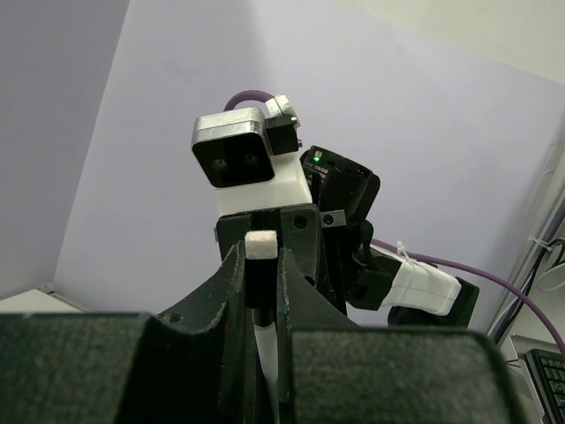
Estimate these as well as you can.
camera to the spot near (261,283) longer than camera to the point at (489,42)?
No
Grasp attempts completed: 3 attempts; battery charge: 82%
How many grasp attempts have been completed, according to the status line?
3 attempts
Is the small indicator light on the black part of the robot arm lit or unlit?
The indicator light is lit, glowing green.
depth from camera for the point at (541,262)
About 0.663 metres
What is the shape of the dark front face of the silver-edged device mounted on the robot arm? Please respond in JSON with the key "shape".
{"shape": "rounded rectangle"}
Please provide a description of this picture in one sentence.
The picture shows a black and white robot arm carrying a silver-edged camera-like device and a purple cable against a pale wall, with dark gripper fingers and a slender black and white object in the foreground.
